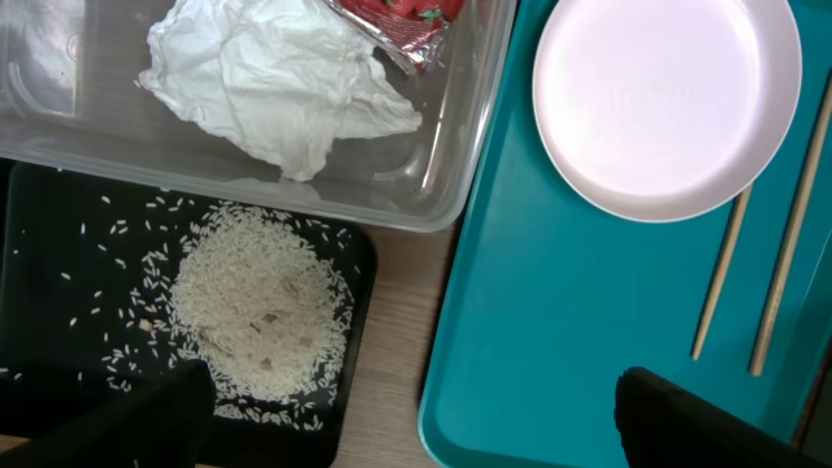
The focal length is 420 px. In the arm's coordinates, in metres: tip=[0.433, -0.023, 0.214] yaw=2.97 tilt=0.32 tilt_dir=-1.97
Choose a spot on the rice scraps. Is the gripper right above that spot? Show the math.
Rice scraps: at (260, 306)
Spot straight below the gripper: (394, 239)
Gap right in the image ≈ -0.098 m
Gap up in the image ≈ -0.048 m
Image right, in the arm's axes = (cos(yaw), sin(yaw)) = (cos(2.97), sin(2.97)) = (-0.985, 0.171)
Image up, in the arm's axes = (-sin(yaw), cos(yaw)) = (-0.171, -0.985)
Move = gap right * image right + gap up * image up = -0.098 * (-0.985, 0.171) + (-0.048) * (-0.171, -0.985) = (0.105, 0.031) m
Goal = tip + move = (0.433, -0.023) + (0.105, 0.031) = (0.538, 0.008) m
Length of the move = sqrt(0.105^2 + 0.031^2) = 0.109 m
Lined up (within 0.02 m)? 0.109 >= 0.02, so no
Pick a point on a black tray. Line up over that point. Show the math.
Black tray: at (53, 207)
Spot straight below the gripper: (394, 239)
Gap right in the image ≈ -0.238 m
Gap up in the image ≈ 0.025 m
Image right, in the arm's axes = (cos(yaw), sin(yaw)) = (cos(2.97), sin(2.97)) = (-0.985, 0.171)
Image up, in the arm's axes = (-sin(yaw), cos(yaw)) = (-0.171, -0.985)
Move = gap right * image right + gap up * image up = -0.238 * (-0.985, 0.171) + 0.025 * (-0.171, -0.985) = (0.230, -0.065) m
Goal = tip + move = (0.433, -0.023) + (0.230, -0.065) = (0.663, -0.088) m
Length of the move = sqrt(0.230^2 + (-0.065)^2) = 0.239 m
Lined up before moving (within 0.02 m)? 0.239 >= 0.02, so no
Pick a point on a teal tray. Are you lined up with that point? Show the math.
Teal tray: at (546, 324)
Spot straight below the gripper: (394, 239)
Gap right in the image ≈ 0.118 m
Gap up in the image ≈ -0.067 m
Image right, in the arm's axes = (cos(yaw), sin(yaw)) = (cos(2.97), sin(2.97)) = (-0.985, 0.171)
Image up, in the arm's axes = (-sin(yaw), cos(yaw)) = (-0.171, -0.985)
Move = gap right * image right + gap up * image up = 0.118 * (-0.985, 0.171) + (-0.067) * (-0.171, -0.985) = (-0.105, 0.086) m
Goal = tip + move = (0.433, -0.023) + (-0.105, 0.086) = (0.328, 0.063) m
Length of the move = sqrt((-0.105)^2 + 0.086^2) = 0.136 m
Lined up (within 0.02 m)? 0.136 >= 0.02, so no
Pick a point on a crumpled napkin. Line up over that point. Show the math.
Crumpled napkin: at (281, 78)
Spot straight below the gripper: (394, 239)
Gap right in the image ≈ -0.069 m
Gap up in the image ≈ 0.105 m
Image right, in the arm's axes = (cos(yaw), sin(yaw)) = (cos(2.97), sin(2.97)) = (-0.985, 0.171)
Image up, in the arm's axes = (-sin(yaw), cos(yaw)) = (-0.171, -0.985)
Move = gap right * image right + gap up * image up = -0.069 * (-0.985, 0.171) + 0.105 * (-0.171, -0.985) = (0.050, -0.115) m
Goal = tip + move = (0.433, -0.023) + (0.050, -0.115) = (0.483, -0.138) m
Length of the move = sqrt(0.050^2 + (-0.115)^2) = 0.125 m
Lined up before moving (within 0.02 m)? 0.125 >= 0.02, so no
